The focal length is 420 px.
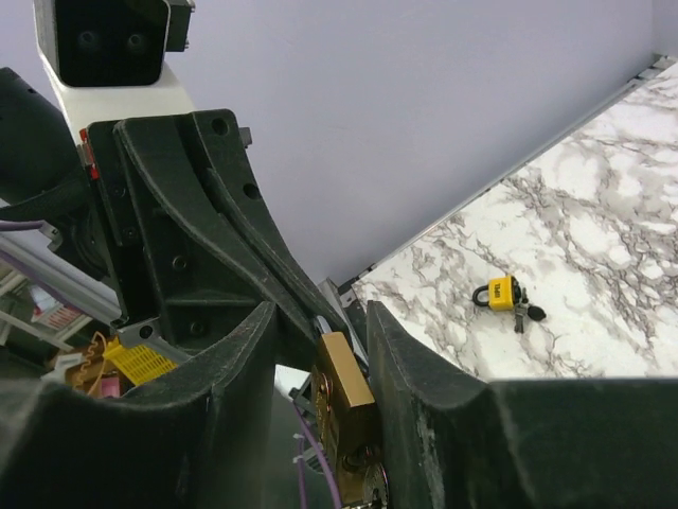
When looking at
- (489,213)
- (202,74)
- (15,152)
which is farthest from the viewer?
(489,213)

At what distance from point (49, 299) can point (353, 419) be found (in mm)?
2491

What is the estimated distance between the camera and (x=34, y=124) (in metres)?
0.208

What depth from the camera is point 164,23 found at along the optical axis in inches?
6.77

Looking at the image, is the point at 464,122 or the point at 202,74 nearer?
the point at 202,74

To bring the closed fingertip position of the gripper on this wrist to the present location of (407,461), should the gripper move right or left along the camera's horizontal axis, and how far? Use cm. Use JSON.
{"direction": "right", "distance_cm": 1.8}

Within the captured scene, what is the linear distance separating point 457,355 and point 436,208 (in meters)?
0.319

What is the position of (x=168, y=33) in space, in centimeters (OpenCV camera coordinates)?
(-7.5, -9.7, 17.9)

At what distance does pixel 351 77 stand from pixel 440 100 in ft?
0.534

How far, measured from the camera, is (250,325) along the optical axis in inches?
4.59

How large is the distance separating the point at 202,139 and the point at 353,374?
118 millimetres

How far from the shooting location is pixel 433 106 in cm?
68.8

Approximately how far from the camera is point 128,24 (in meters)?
0.165

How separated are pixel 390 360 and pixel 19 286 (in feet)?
8.390

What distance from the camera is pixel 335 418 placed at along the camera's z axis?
0.119 m

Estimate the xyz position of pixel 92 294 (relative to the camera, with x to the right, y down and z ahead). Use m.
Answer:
(-0.395, 0.059, 0.654)

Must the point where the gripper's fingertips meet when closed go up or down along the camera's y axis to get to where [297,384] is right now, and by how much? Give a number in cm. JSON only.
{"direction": "down", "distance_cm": 13.6}

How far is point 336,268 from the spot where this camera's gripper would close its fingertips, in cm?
66.9

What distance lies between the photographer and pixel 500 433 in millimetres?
41

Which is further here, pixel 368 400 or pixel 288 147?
pixel 288 147

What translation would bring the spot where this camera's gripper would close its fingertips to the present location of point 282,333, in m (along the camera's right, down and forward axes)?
(-0.016, 0.008, 0.004)

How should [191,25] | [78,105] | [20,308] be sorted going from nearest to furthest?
1. [78,105]
2. [191,25]
3. [20,308]

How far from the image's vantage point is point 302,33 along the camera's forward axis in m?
0.564

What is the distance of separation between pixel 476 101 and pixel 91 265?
645 millimetres

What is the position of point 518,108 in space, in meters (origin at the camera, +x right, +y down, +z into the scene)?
(0.318, -0.266, 0.743)

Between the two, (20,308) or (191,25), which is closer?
(191,25)

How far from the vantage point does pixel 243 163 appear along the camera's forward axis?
0.185 m
